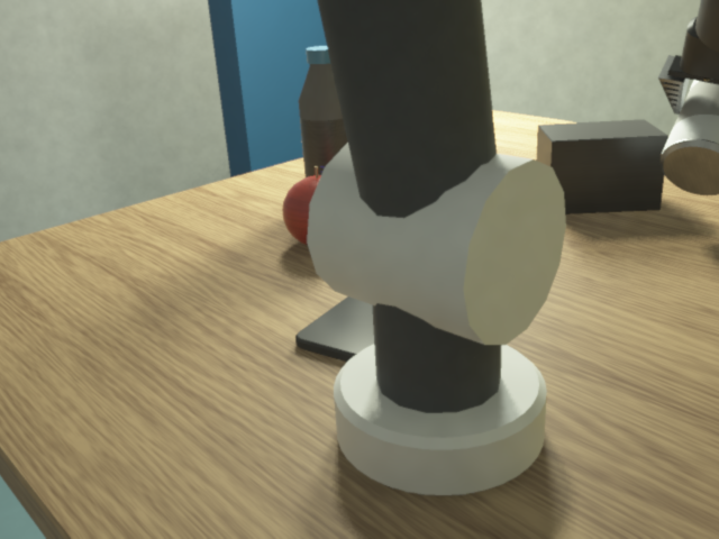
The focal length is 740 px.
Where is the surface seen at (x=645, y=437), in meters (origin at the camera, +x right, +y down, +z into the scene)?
(0.154, 0.090, 0.399)

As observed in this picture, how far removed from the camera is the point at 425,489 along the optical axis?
14.20 inches

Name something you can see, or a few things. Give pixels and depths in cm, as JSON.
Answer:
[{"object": "box", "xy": [604, 164], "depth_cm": 69.8}, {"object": "can", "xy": [713, 138], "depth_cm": 59.7}]

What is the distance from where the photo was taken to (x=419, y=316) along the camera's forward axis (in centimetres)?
34.8

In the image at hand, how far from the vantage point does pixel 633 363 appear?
468 mm

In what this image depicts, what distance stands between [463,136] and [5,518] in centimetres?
165.9

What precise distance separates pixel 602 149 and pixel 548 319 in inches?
9.44

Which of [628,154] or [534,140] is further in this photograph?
[534,140]

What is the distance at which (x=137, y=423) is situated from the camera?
0.437 metres

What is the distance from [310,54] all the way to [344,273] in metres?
0.409

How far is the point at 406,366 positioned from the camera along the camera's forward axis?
0.366 meters

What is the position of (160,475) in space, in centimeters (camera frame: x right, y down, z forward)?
(-10.5, 10.9, 39.3)

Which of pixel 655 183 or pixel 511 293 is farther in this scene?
pixel 655 183

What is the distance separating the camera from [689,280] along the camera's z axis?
1.877 ft

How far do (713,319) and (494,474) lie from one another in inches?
9.60

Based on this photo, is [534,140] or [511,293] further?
[534,140]

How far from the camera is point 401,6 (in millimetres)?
276

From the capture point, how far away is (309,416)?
1.426 feet
